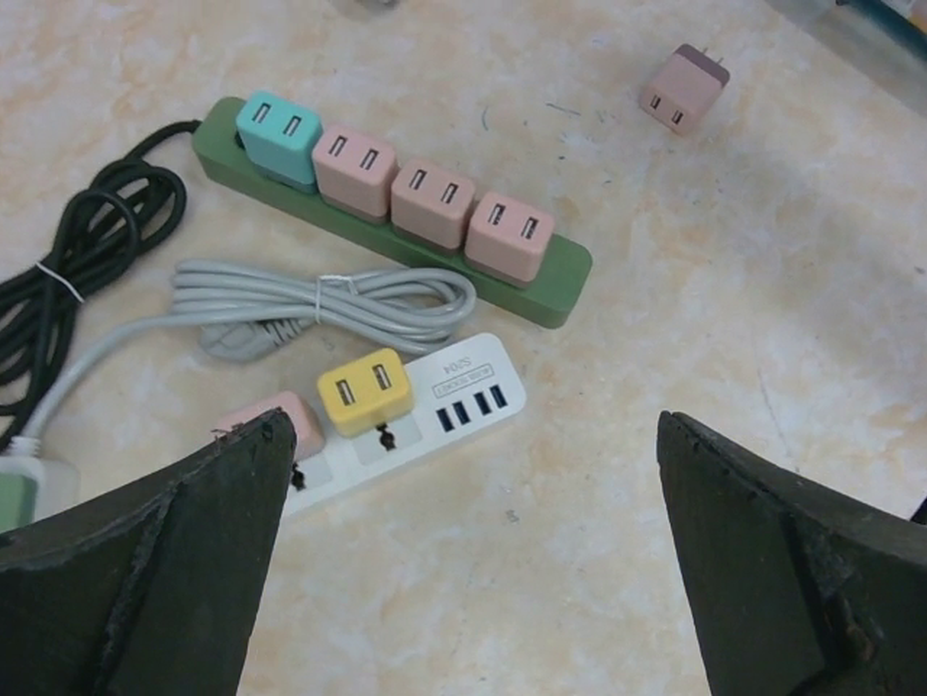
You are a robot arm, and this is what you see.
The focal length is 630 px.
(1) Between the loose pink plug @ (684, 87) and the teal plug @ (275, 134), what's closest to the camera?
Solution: The teal plug.
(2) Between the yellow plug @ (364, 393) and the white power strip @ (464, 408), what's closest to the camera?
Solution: The yellow plug.
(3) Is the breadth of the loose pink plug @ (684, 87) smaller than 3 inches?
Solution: Yes.
